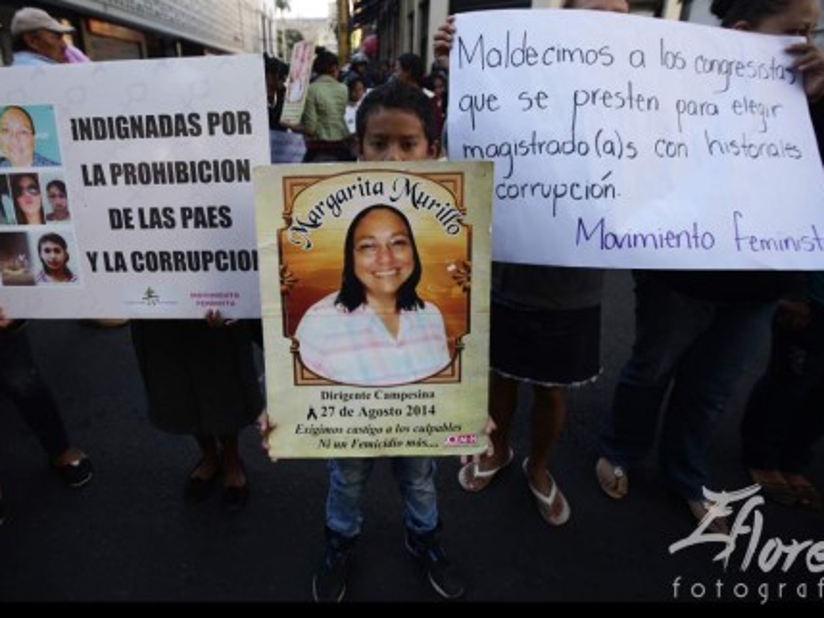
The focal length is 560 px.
length of the baseball cap ... 0.26 meters.
more distant: the baseball cap or the white poster board at (x=640, y=144) ... The baseball cap.
